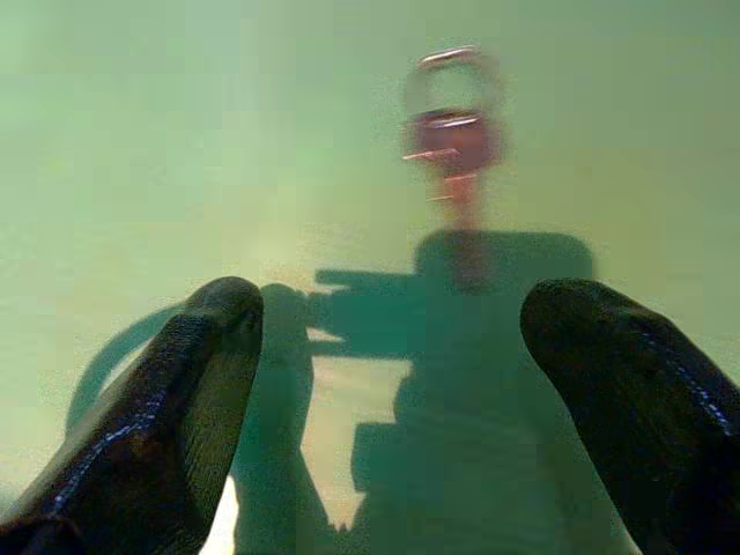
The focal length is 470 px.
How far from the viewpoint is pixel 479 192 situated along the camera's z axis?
0.12m

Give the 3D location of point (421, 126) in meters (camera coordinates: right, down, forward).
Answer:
(0.015, -0.041, 0.130)

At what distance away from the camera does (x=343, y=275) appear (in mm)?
121

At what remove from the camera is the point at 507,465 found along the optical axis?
0.338 feet

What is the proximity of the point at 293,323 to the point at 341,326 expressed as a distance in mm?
12

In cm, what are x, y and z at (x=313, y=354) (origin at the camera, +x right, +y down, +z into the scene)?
(-1.4, 2.0, 11.4)

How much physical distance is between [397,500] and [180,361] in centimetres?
6.2

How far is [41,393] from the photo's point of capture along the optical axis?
0.368 feet

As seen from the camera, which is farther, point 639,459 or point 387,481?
point 387,481

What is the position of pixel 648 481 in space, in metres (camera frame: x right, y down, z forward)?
(0.041, 0.031, 0.068)

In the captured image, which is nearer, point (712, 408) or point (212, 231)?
point (712, 408)

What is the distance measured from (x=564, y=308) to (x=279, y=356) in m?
0.07

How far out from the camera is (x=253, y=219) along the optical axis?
126mm

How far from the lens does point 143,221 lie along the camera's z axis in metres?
0.12

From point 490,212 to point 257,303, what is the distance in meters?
0.07

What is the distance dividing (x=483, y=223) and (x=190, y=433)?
3.48 inches

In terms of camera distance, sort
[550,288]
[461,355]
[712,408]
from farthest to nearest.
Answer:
[461,355] > [550,288] > [712,408]

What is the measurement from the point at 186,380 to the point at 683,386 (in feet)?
0.23

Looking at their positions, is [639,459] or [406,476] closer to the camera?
[639,459]

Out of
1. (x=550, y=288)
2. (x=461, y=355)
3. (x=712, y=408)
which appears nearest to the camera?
(x=712, y=408)

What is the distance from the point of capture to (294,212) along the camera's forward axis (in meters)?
0.13

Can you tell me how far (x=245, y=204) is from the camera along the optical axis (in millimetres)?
127

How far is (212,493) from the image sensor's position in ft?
0.23
